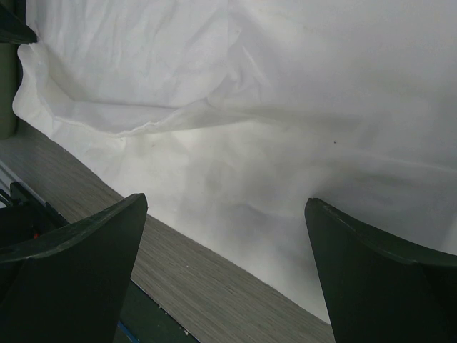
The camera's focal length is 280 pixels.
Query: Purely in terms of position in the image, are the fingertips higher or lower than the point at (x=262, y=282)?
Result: Higher.
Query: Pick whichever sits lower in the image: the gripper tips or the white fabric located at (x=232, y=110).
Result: The gripper tips.
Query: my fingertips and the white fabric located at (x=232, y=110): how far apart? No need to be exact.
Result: Approximately 6 cm.
